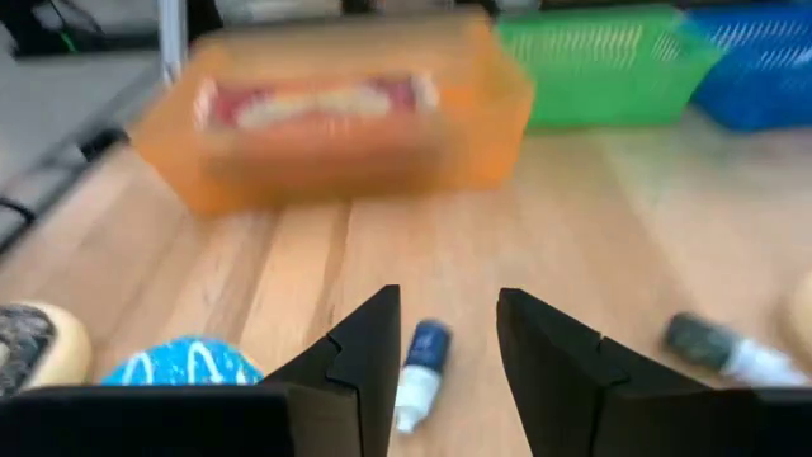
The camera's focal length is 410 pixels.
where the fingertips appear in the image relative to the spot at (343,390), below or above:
Above
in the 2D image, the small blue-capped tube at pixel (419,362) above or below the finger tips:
Below
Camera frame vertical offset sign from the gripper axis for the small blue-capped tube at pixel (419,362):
Down
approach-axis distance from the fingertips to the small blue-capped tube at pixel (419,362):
49 millimeters
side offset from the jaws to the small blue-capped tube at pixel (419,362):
Left: 6 millimeters
